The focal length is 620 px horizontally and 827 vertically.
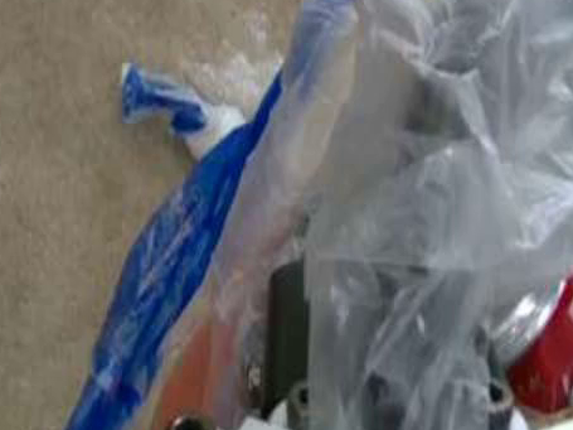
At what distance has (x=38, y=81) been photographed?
552 mm

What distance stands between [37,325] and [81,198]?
0.331 ft

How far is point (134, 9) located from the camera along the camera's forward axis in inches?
26.22

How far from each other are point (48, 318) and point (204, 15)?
369mm

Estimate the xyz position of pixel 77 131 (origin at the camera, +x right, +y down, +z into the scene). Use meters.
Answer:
(-0.182, -0.054, 0.540)

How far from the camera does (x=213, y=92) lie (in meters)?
0.617

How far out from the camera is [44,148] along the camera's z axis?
0.516m

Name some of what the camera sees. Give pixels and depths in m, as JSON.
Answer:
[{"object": "red can", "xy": [559, 358], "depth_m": 0.130}]

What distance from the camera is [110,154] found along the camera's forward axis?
21.41 inches

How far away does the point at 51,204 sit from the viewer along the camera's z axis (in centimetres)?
48.8

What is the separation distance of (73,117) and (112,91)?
0.051 m

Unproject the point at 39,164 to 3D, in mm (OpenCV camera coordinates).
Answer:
(-200, -30, 503)

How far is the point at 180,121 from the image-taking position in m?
0.565

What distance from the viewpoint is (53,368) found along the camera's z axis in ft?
1.372
